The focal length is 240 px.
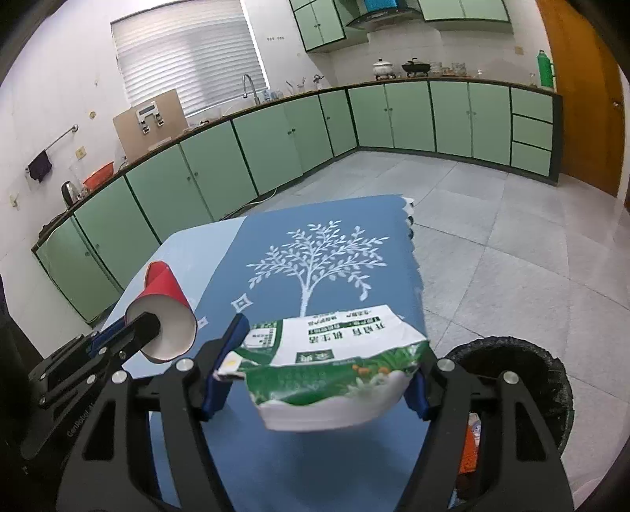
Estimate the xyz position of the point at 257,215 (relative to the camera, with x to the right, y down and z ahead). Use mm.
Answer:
(-129, -92, 506)

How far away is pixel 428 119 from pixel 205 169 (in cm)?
187.7

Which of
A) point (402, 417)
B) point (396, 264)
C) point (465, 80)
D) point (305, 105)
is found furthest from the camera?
point (305, 105)

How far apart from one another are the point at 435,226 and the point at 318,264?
1027mm

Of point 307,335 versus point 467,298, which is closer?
point 307,335

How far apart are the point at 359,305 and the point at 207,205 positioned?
1647mm

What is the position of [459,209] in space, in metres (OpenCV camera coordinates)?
(0.822, -0.277, 1.199)

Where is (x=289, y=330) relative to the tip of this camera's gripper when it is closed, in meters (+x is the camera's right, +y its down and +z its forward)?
(-0.014, -0.004, -0.023)

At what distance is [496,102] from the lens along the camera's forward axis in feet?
3.784

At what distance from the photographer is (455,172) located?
1.570 meters

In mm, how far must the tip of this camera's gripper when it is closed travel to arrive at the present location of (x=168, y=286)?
105

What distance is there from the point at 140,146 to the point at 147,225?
60.3 cm

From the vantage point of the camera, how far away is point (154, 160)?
1222 millimetres

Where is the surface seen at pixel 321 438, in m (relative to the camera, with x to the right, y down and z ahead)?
(0.004, 0.148, 0.156)

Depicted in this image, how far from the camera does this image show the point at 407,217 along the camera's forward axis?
389 mm

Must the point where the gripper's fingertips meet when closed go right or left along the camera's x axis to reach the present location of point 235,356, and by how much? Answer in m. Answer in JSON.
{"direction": "left", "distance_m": 0.033}

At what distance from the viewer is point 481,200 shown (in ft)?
3.981

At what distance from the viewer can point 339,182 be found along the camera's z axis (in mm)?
1859

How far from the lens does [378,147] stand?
2.303 metres

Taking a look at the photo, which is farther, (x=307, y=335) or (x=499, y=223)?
(x=499, y=223)

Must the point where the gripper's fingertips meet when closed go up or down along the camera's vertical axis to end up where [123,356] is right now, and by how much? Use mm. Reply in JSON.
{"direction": "down", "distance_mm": 22}

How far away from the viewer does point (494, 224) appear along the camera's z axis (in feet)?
3.364

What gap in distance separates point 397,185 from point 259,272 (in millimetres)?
1505

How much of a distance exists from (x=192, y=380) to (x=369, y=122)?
8.565ft

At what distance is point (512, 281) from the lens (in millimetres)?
741

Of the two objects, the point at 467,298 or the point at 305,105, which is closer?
the point at 467,298

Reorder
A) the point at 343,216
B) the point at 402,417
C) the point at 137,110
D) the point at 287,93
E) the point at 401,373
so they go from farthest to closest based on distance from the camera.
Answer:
the point at 287,93
the point at 137,110
the point at 343,216
the point at 402,417
the point at 401,373
